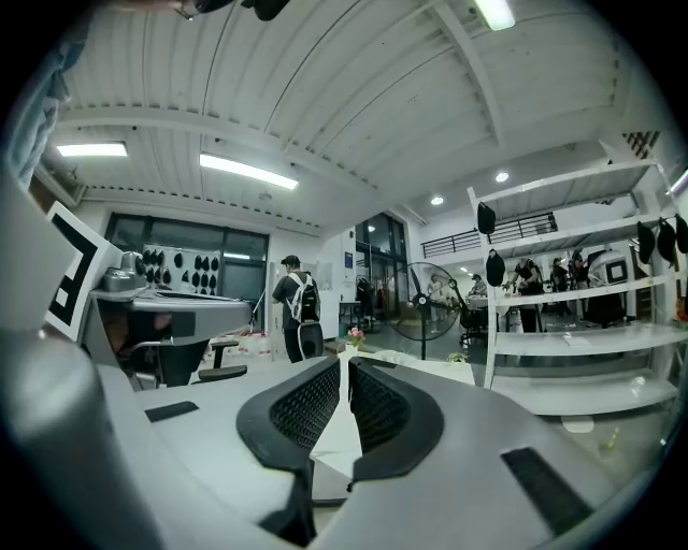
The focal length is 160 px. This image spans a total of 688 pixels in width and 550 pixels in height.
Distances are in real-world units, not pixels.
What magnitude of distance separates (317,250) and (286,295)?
2272mm

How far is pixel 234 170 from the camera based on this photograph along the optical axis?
4.686 ft

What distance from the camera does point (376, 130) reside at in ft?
4.661

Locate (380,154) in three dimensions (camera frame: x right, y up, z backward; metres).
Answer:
(0.454, 1.594, -1.777)

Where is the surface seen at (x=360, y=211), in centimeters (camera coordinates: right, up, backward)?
(30.2, 126.7, -295.6)

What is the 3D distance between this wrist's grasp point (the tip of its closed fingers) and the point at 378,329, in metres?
4.216

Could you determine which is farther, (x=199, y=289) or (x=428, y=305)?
(x=199, y=289)

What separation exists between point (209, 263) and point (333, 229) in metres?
2.744

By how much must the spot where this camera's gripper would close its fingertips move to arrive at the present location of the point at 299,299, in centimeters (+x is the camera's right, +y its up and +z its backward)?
(-48.5, -18.3, -160.8)

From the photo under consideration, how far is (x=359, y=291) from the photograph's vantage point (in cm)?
457.3

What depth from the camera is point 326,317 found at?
3302mm

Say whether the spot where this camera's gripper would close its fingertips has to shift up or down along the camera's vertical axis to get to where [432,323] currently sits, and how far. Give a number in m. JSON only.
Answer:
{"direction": "down", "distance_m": 0.415}

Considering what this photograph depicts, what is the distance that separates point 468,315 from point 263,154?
3746 mm

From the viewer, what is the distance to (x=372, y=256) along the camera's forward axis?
18.405 ft

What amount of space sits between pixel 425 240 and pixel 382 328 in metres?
5.233

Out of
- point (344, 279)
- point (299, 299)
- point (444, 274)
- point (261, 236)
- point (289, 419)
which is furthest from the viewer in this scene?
point (344, 279)

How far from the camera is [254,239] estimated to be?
3278mm

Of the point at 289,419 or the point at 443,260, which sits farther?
the point at 443,260

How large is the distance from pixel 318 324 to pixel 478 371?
1892mm

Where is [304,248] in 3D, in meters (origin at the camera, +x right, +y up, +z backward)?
(-0.930, 0.669, -3.677)

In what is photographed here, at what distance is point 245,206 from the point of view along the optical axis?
2.785 m

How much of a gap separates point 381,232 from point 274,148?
529.7 cm

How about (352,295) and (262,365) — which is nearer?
(262,365)

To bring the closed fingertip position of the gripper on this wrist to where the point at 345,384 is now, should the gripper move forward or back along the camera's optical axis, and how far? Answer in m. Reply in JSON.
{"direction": "forward", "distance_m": 0.445}

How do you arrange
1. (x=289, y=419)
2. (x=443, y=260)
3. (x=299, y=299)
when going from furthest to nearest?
(x=443, y=260)
(x=299, y=299)
(x=289, y=419)

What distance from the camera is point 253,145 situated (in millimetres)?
1330

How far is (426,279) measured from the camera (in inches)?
62.23
